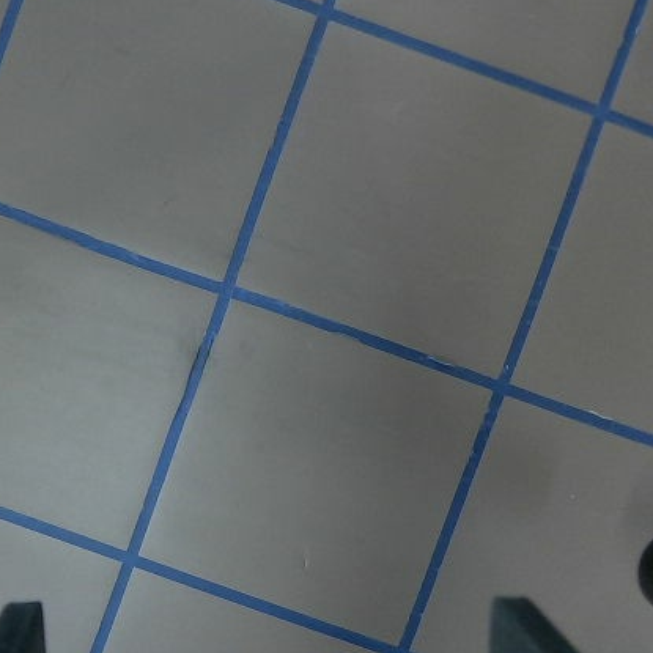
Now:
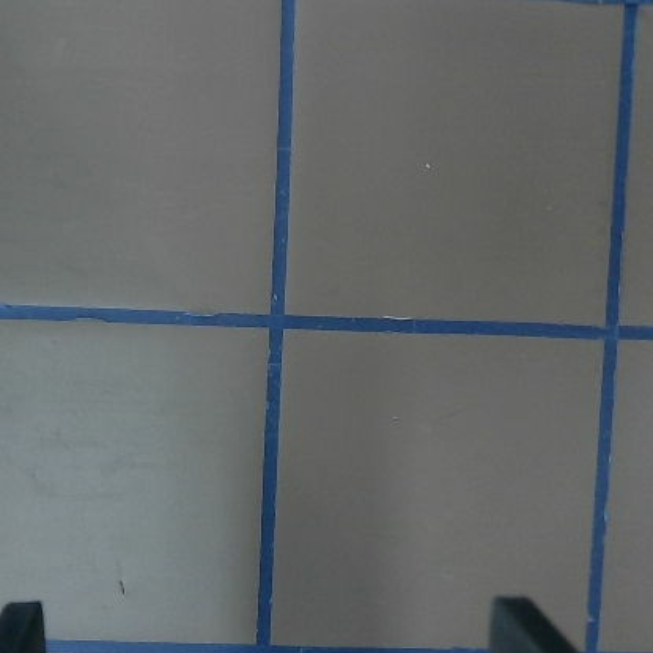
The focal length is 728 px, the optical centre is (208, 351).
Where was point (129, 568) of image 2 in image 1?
[314, 551]
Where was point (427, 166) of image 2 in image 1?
out of view
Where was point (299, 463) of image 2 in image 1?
[481, 509]
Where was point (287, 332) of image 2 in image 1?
[506, 399]
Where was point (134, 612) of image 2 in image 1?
[306, 588]
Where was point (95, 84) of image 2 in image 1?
[416, 147]
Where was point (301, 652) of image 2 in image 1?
out of view
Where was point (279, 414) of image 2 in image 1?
[478, 464]
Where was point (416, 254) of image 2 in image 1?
[632, 368]
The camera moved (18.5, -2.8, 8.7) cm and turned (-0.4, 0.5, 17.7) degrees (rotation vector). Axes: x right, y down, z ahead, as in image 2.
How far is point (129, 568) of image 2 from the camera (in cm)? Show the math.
Match in image 1: (314, 551)
Lens distortion: small
With the camera's turn undone = (314, 551) rotated by (0.4, -0.5, -17.7) degrees = (362, 505)
Shift in x = 362 - 129 = 233 px
Pixels from centre = 362 - 208 = 154 px
Depth = (focal length * move right - pixels from centre * move ahead) / shift = (728 * 18.5 - 154 * 8.7) / 233 = (13468 - 1339.8) / 233 = 12128.2 / 233 = 52.1 cm
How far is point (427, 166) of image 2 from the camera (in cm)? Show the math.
Match in image 1: out of view, so can't triangulate
Estimated depth ≈ 51.5 cm
